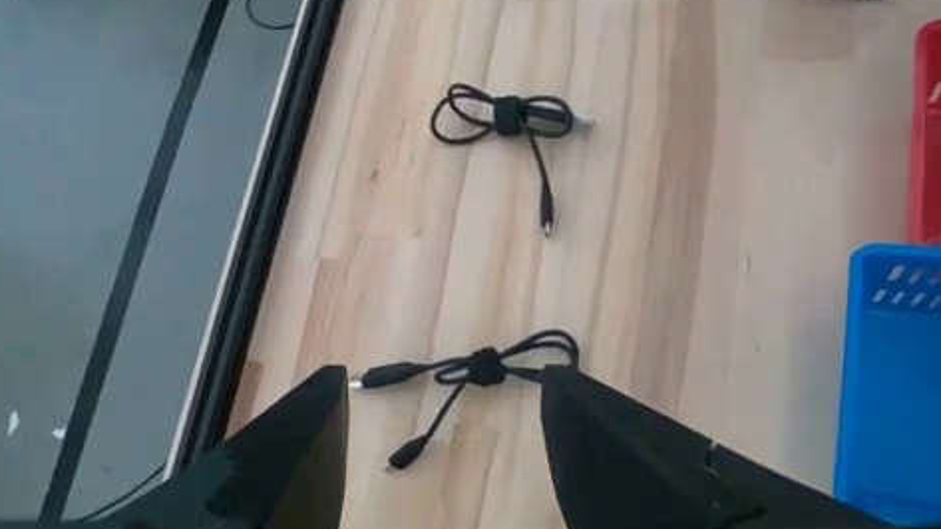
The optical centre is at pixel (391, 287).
### Report the 3D vector pointing from the gripper's fingertips to the tied knot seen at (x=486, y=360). Axes: x forward, y left, z up. Units: inches.
(10.2, -1.7, -0.9)

